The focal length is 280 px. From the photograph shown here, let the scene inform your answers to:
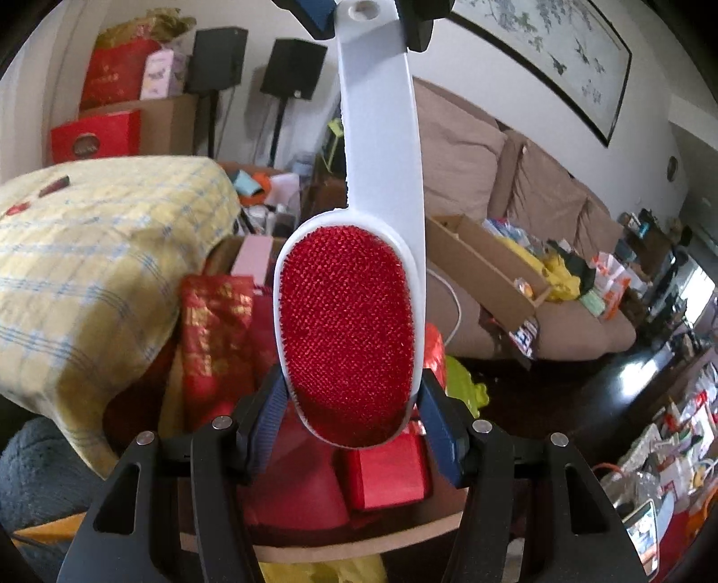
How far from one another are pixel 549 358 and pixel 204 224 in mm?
959

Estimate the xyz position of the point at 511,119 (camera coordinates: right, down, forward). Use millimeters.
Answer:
(632, -705, 797)

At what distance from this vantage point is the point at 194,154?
84.9 cm

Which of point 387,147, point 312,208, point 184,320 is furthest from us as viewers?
point 312,208

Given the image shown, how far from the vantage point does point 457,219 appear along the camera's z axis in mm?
789

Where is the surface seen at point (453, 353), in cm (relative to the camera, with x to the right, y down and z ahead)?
(22.9, 13.0, 58.8)

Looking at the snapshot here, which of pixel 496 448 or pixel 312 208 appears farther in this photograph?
pixel 312 208

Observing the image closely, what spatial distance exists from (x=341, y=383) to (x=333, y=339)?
0.063ft

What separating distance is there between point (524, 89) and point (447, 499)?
127.8 centimetres

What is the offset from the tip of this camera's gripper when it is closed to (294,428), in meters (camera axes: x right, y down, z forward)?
(-0.044, 0.062, 0.057)

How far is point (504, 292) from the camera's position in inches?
21.48

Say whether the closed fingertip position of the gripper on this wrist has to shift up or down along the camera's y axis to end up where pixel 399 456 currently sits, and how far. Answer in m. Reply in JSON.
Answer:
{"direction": "down", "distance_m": 0.108}

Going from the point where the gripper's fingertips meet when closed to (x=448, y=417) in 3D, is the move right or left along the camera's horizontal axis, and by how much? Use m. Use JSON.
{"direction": "right", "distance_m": 0.030}

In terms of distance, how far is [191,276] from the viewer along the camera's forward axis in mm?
213

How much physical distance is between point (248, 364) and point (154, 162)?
0.34 metres

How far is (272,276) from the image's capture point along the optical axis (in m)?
0.32

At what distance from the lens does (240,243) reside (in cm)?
36.8

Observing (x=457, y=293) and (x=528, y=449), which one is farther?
(x=457, y=293)

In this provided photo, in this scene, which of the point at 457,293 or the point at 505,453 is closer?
the point at 505,453

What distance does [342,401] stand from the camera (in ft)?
0.34

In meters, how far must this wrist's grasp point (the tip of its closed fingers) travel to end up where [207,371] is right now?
0.14

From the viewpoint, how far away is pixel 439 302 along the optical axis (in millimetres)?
571

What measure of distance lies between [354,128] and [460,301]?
22.32 inches

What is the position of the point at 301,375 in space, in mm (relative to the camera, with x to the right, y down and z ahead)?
(-20, 31, 104)

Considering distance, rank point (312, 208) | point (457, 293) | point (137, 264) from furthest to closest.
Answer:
point (457, 293), point (312, 208), point (137, 264)

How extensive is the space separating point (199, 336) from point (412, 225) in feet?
0.64

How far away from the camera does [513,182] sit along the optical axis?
3.146ft
